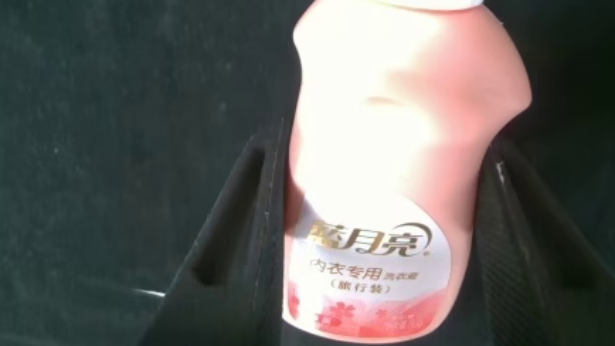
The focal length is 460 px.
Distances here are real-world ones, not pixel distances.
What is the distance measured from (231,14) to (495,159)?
0.072 m

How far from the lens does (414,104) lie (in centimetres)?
9.6

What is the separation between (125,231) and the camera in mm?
152

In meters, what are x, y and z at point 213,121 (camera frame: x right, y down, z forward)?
(-0.024, -0.014, 0.123)

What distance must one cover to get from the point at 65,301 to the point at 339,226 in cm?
12.2

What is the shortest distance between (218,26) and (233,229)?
47 millimetres

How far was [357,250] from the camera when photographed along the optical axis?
0.377 feet

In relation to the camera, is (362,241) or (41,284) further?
(41,284)

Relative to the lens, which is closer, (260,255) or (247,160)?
(260,255)

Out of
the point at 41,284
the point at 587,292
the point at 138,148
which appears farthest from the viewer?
the point at 41,284

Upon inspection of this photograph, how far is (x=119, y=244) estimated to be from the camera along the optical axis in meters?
0.156

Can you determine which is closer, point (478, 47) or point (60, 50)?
point (478, 47)

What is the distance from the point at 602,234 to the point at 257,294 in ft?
0.339

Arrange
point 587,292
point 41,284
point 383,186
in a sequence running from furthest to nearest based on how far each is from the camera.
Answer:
point 41,284 → point 383,186 → point 587,292

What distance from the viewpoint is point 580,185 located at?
11.9cm

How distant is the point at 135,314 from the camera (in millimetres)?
179

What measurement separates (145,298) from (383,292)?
0.313 feet

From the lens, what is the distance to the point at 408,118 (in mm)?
97

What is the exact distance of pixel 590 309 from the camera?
8.0cm

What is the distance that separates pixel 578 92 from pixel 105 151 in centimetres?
12.6

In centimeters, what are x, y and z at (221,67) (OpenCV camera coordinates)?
(-2.1, -2.6, 11.4)

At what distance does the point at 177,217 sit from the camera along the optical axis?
0.479 ft

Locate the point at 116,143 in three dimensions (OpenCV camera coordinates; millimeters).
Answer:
(-53, -8, 132)
